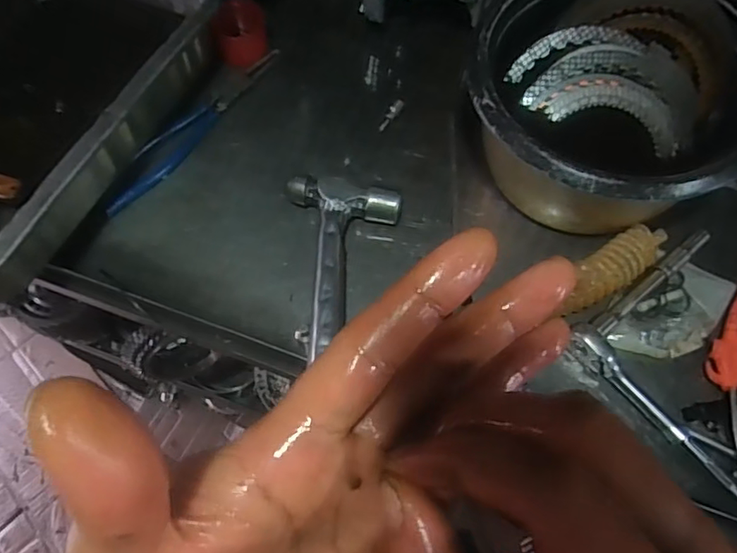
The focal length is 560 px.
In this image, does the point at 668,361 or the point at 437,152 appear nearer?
the point at 668,361

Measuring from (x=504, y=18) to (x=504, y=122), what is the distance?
146mm

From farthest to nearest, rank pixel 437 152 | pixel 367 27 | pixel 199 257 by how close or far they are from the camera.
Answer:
pixel 367 27
pixel 437 152
pixel 199 257

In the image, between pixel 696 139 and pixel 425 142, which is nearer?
pixel 696 139

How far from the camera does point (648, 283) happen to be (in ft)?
1.981

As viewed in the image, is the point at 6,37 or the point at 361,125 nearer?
the point at 361,125

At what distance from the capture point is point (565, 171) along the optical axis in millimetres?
520

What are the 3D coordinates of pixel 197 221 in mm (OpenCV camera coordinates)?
(-200, -61, 654)

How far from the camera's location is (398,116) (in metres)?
0.724

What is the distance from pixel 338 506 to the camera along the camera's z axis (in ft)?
0.539

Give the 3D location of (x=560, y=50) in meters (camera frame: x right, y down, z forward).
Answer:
(0.213, -0.248, 0.647)

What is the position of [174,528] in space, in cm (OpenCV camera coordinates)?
(-5.0, 6.5, 13.8)

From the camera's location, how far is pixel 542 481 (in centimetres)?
13.0

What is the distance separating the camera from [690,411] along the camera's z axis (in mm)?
559

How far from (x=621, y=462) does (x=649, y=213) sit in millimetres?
539

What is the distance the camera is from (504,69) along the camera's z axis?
0.660 m

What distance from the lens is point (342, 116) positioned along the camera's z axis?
0.725m

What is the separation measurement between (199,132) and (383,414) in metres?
0.612

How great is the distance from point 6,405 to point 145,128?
1120 millimetres

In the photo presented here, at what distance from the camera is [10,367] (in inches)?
58.18

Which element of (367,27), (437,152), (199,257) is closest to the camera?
(199,257)

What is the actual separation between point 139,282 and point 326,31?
425 mm

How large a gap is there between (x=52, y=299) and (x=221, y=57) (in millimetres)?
495
